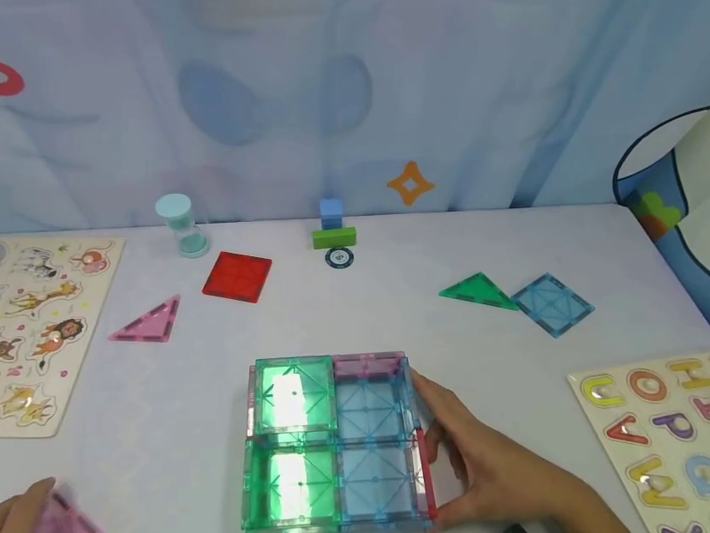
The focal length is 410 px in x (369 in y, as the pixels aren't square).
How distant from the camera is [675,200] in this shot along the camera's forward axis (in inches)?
24.25

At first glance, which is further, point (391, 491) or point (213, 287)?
point (213, 287)

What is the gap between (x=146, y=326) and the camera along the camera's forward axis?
0.494 meters

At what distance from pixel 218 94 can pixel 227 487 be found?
457mm

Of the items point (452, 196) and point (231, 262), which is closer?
point (231, 262)

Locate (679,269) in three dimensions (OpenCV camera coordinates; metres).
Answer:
(0.430, 0.005, 0.577)

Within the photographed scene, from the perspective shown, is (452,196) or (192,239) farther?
(452,196)

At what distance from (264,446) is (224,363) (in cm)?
11.6

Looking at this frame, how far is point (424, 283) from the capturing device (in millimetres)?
551

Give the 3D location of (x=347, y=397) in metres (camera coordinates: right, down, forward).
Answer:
(-0.009, 0.162, 0.454)

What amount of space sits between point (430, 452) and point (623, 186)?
543mm

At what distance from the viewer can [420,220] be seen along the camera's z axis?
635 mm

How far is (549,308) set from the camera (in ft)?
1.745

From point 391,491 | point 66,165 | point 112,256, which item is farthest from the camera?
point 112,256

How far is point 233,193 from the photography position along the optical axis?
0.573m

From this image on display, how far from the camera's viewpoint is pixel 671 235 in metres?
0.598

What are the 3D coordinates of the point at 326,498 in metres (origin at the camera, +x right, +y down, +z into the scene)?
(-0.028, 0.254, 0.396)

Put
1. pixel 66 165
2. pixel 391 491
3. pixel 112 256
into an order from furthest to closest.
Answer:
pixel 112 256
pixel 66 165
pixel 391 491

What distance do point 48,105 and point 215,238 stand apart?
25.4 centimetres

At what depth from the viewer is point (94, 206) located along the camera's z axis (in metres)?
0.549

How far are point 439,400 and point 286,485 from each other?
0.584 feet

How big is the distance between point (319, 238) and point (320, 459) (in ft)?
1.012

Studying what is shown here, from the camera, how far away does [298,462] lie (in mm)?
408
